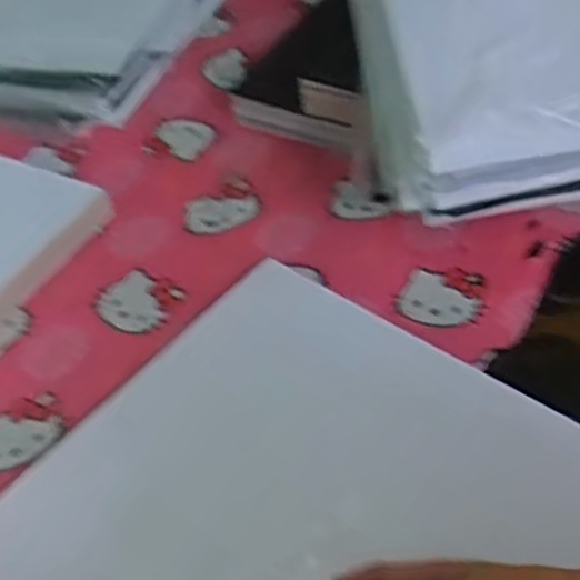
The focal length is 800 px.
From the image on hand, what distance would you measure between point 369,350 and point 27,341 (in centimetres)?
35.2

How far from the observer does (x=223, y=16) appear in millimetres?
1227

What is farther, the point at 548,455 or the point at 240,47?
the point at 240,47

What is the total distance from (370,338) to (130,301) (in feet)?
0.836

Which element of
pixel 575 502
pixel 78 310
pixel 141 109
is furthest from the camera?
pixel 141 109

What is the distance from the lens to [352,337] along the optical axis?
745 millimetres

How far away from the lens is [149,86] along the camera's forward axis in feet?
3.610

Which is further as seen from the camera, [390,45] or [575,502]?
[390,45]

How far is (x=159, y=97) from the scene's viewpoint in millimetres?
1086

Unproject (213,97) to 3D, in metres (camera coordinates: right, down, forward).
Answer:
(-0.090, -0.236, 1.060)

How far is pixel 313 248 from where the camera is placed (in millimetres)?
855

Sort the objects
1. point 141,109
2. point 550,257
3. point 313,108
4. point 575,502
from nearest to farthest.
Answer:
point 575,502 < point 550,257 < point 313,108 < point 141,109

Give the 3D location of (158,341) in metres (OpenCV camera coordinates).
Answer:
(-0.127, 0.053, 0.811)

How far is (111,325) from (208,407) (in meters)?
0.190

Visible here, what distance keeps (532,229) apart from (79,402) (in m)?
0.478

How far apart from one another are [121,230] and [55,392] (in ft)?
0.683

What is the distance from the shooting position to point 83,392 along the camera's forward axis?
0.787 m

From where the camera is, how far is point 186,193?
96.0 centimetres

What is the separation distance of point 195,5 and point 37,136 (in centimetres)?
34.0

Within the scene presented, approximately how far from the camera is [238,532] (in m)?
0.622

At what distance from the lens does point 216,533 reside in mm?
625

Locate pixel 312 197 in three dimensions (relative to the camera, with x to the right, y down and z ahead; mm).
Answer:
(28, -100, 912)

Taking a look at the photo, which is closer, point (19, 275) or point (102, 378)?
point (102, 378)
